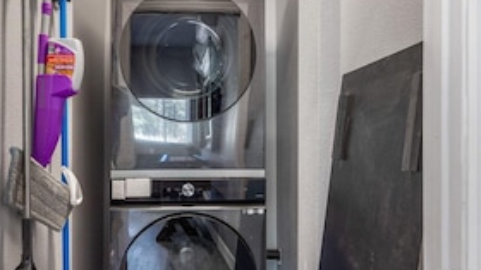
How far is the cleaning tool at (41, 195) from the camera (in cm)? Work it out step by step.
Edges: (7, 169), (82, 202)
Actual size parallel to the image plane ≈ 23.3 cm
Size in the image = √((82 - 7)² + (202 - 169)²) = 82 px
Focal length ≈ 430 px
Distance = focal length × actual size / size in the image = 430 × 23.3 / 82 = 122.2 cm
